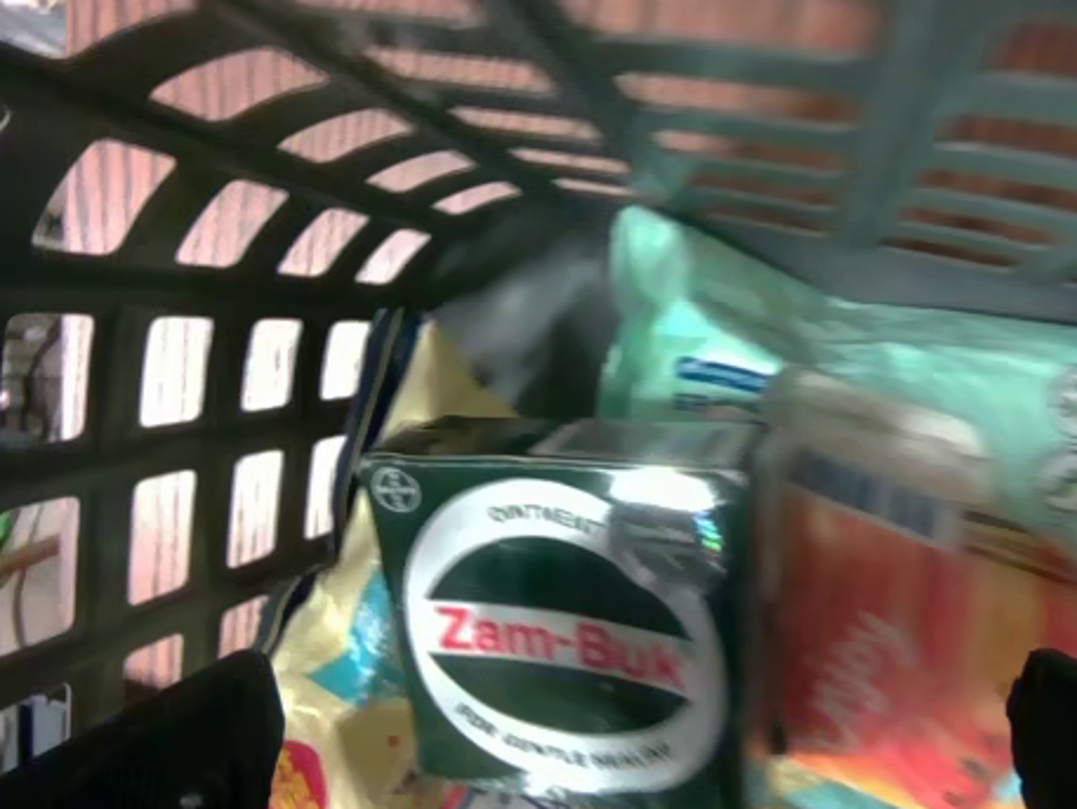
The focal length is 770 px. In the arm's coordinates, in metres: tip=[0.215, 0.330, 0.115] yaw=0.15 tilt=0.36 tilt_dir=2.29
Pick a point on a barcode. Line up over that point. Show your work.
Barcode: at (910, 510)
Going straight down, the gripper lands at: (657, 632)
Error right in the picture ≈ 0.039 m
Error up in the picture ≈ 0.014 m
Picture right, in the arm's axes = (cos(yaw), sin(yaw)) = (cos(0.15), sin(0.15)) = (0.989, 0.149)
Picture up, in the arm's axes = (-sin(yaw), cos(yaw)) = (-0.149, 0.989)
Move = error right · picture right + error up · picture up = 0.039 · (0.989, 0.149) + 0.014 · (-0.149, 0.989) = (0.036, 0.020) m
Goal = tip + move = (0.215, 0.330) + (0.036, 0.020) = (0.251, 0.350) m
Length of the move = √(0.036² + 0.020²) = 0.041 m
Lined up already (within 0.02 m)? 0.041 ≥ 0.02, so no
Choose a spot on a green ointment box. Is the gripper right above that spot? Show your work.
Green ointment box: at (566, 527)
Going straight down, the gripper lands at: (657, 632)
Error right in the picture ≈ -0.014 m
Error up in the picture ≈ 0.015 m
Picture right, in the arm's axes = (cos(yaw), sin(yaw)) = (cos(0.15), sin(0.15)) = (0.989, 0.149)
Picture up, in the arm's axes = (-sin(yaw), cos(yaw)) = (-0.149, 0.989)
Move = error right · picture right + error up · picture up = -0.014 · (0.989, 0.149) + 0.015 · (-0.149, 0.989) = (-0.016, 0.013) m
Goal = tip + move = (0.215, 0.330) + (-0.016, 0.013) = (0.199, 0.343) m
Length of the move = √((-0.016)² + 0.013²) = 0.021 m
Lined up (within 0.02 m)? 0.021 ≥ 0.02, so no
